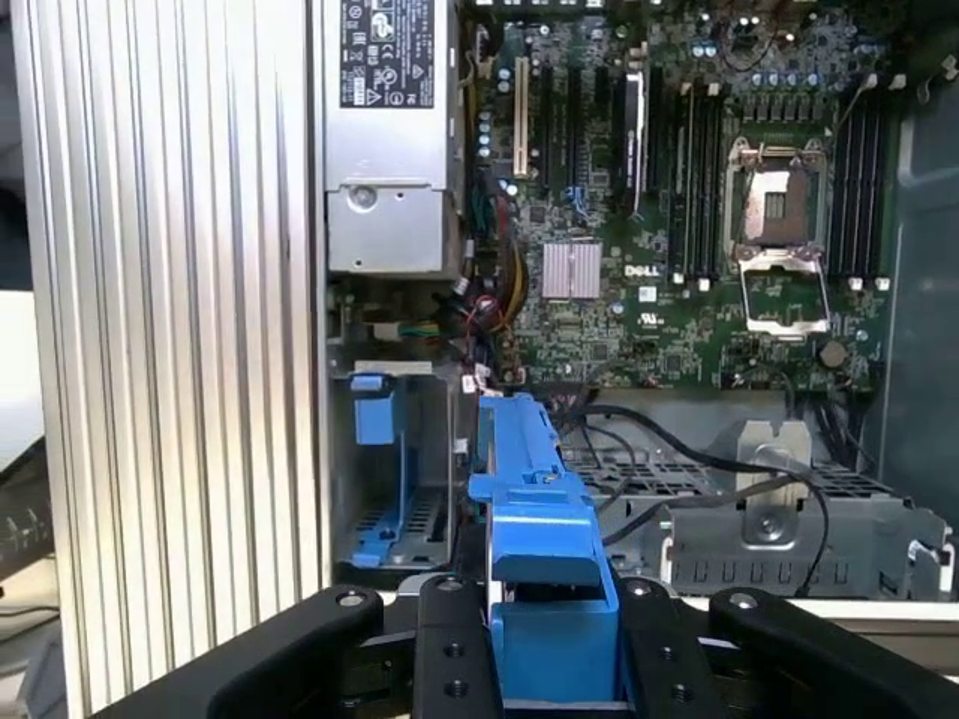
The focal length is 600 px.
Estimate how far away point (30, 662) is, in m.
0.628
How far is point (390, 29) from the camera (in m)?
0.313
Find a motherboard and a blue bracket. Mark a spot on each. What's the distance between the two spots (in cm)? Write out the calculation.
Motherboard: pixel (691, 161), depth ≈ 45.4 cm
Blue bracket: pixel (555, 647), depth ≈ 10.3 cm
Offset in the image plane ≈ 25.6 cm
Depth offset = 45.4 − 10.3 = 35.1 cm
Straight-line distance = √(offset in the image plane² + depth offset²) = √(25.6² + 35.1²) = 43.4 cm
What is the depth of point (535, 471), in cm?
13.6
